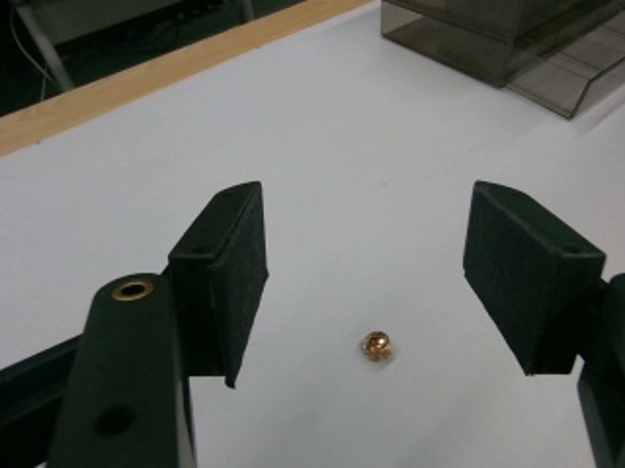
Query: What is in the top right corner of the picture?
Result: A see-through smoky plastic tray or box
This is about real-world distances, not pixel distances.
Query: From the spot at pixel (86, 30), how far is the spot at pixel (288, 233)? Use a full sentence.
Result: Going straight from the spot at pixel (86, 30) to the spot at pixel (288, 233) covers 163.0 centimetres.
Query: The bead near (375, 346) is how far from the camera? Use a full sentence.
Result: The camera's distance to the bead near (375, 346) comes out to 18.8 centimetres.
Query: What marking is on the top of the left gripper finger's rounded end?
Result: A brass-colored ring around a hole
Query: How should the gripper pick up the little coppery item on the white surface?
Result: Center the jaws around it, lower them close to the surface, and close slowly so it doesn't slip or roll away.
